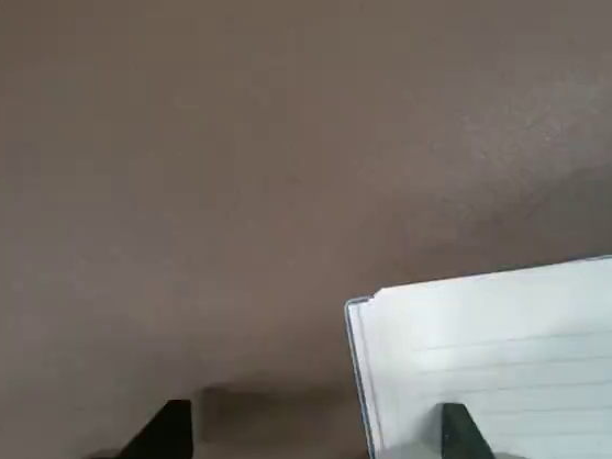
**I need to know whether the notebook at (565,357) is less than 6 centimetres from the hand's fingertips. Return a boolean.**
False

